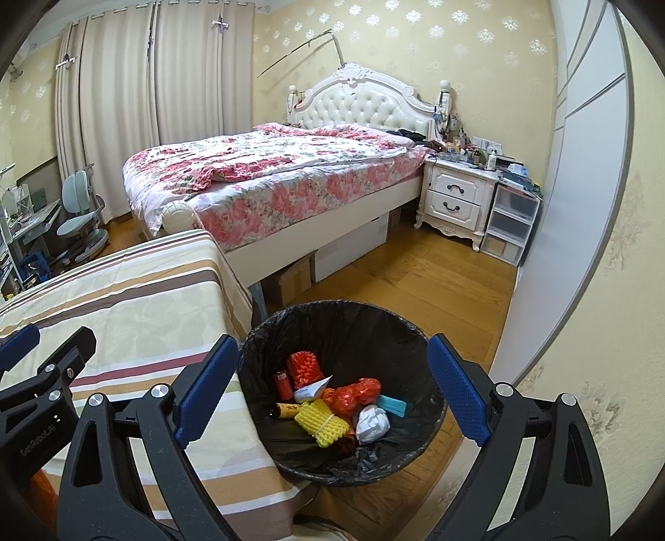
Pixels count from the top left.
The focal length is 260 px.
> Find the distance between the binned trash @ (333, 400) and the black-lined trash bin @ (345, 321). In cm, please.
12.8cm
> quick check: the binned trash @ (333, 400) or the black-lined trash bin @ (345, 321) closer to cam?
The binned trash
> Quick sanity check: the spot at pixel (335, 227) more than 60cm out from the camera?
Yes
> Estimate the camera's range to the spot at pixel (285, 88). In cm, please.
263.7cm
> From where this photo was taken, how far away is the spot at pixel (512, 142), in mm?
1455mm
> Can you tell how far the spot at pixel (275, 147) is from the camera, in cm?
125.6cm
